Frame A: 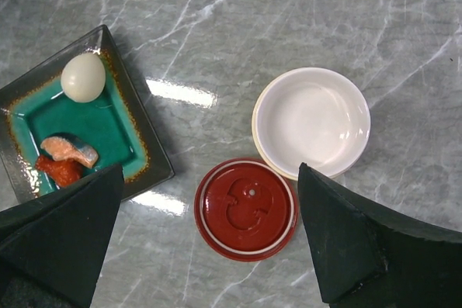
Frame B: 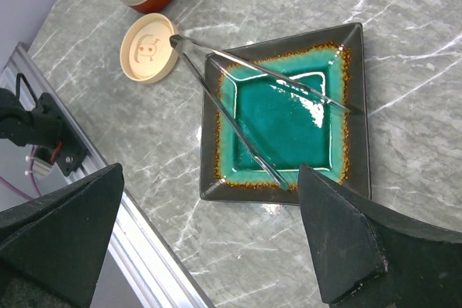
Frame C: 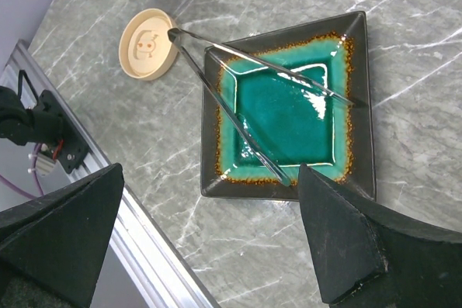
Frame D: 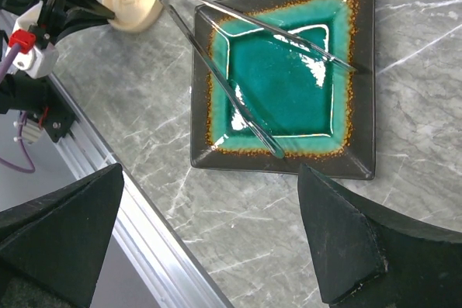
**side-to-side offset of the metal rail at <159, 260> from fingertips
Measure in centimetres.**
8.0 cm left

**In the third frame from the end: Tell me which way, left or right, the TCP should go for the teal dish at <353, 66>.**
right

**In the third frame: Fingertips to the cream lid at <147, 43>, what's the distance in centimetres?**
41.4 cm

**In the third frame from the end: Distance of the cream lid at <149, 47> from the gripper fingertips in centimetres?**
41.9 cm

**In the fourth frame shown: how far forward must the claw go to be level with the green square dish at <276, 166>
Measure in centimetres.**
10.4 cm

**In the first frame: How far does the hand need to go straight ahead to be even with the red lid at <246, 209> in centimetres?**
8.0 cm

